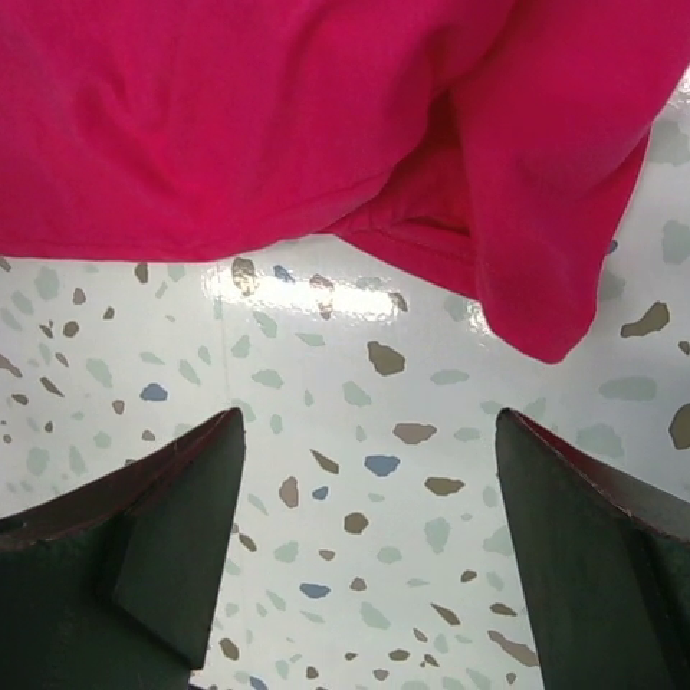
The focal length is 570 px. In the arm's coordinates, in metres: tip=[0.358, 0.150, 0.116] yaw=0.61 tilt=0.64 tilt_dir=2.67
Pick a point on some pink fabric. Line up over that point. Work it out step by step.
Pink fabric: pixel (463, 137)
Where the gripper would land: (451, 323)
Offset right in the picture ≈ 0.007 m
Offset up in the picture ≈ 0.073 m
Picture right, in the arm's axes = (cos(yaw), sin(yaw)) = (cos(0.61), sin(0.61)) = (0.820, 0.573)
Picture up, in the arm's axes = (-sin(yaw), cos(yaw)) = (-0.573, 0.820)
Move = offset right · picture right + offset up · picture up = 0.007 · (0.820, 0.573) + 0.073 · (-0.573, 0.820) = (-0.036, 0.064) m
Goal = tip + move = (0.358, 0.150) + (-0.036, 0.064) = (0.322, 0.214) m
Length of the move = √((-0.036)² + 0.064²) = 0.073 m
Lined up already (within 0.02 m)? 0.073 ≥ 0.02, so no
